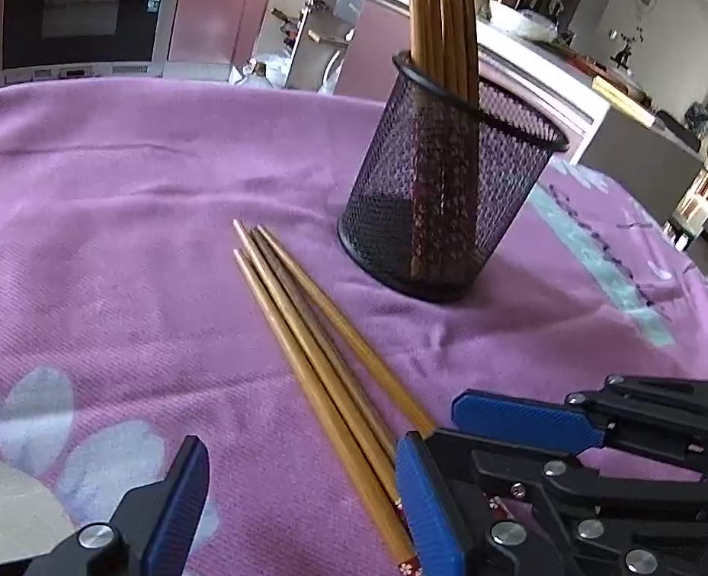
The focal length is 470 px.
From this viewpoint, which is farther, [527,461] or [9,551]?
[527,461]

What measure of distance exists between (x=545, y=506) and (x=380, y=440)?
64mm

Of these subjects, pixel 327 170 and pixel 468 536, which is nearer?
pixel 468 536

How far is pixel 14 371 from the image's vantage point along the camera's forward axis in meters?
0.123

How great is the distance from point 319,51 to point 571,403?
5.621 ft

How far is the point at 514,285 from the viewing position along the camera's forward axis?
0.876 feet

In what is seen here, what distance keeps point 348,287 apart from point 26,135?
0.202m

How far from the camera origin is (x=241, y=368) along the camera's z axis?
16.2 cm

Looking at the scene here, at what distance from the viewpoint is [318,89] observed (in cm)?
169.5

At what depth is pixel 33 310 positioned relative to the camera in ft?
0.468

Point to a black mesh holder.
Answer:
[446, 199]

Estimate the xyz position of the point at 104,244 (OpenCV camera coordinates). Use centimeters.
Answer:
(-10.5, -2.0, 17.9)

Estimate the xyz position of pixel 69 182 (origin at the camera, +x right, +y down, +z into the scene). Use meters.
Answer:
(-0.140, -0.056, 0.199)

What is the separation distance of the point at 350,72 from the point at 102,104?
1.182m

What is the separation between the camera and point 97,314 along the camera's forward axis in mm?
154

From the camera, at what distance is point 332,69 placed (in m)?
1.579

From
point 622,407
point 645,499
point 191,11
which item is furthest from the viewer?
point 191,11

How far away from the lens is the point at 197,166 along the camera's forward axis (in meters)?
0.244
